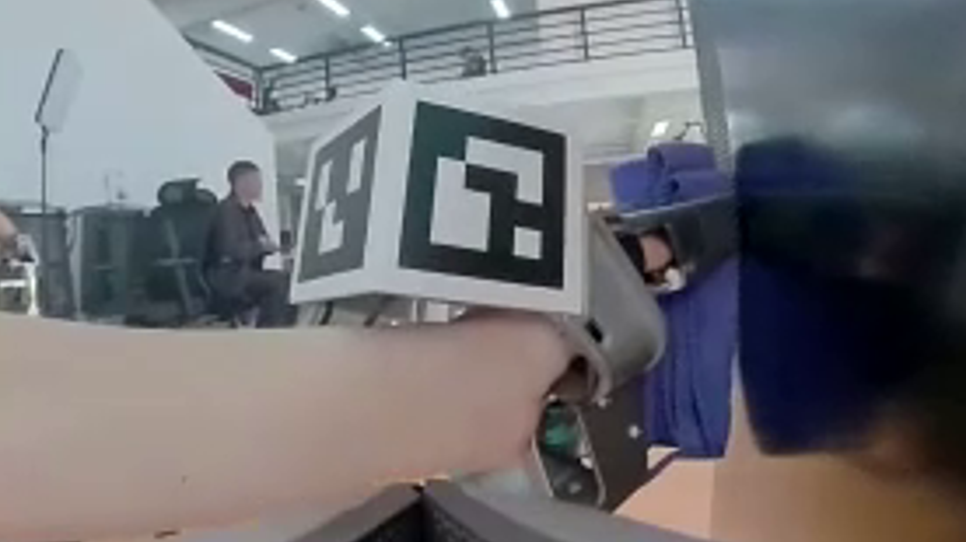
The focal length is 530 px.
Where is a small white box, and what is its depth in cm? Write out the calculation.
Location: (442, 194)
Edge pixels: (439, 297), (448, 91)
Size in the image = √((448 - 439)² + (297 - 91)²) = 206 px
Actual size ≈ 6.4 cm
Depth = focal length · actual size / size in the image = 530 · 6.4 / 206 = 16.5 cm
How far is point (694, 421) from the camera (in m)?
0.228
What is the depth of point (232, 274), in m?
3.279
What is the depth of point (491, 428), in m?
0.172
